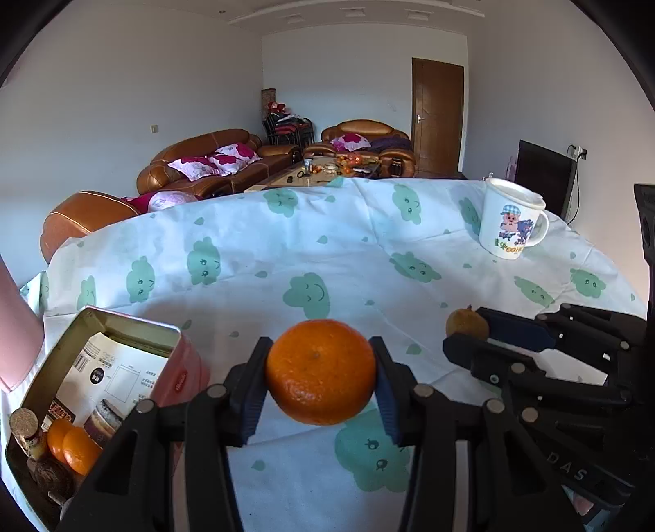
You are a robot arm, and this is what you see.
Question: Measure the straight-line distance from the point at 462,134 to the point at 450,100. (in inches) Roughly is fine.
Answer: The distance is about 24 in.

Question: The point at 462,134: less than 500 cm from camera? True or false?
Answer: True.

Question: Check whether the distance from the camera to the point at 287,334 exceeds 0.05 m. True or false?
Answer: True.

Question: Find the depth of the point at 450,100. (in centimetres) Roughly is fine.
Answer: Close to 285 cm.

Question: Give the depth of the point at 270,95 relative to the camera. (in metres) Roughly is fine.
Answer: Somewhere near 3.43 m.

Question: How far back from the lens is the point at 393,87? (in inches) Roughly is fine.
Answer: Depth: 118 in.

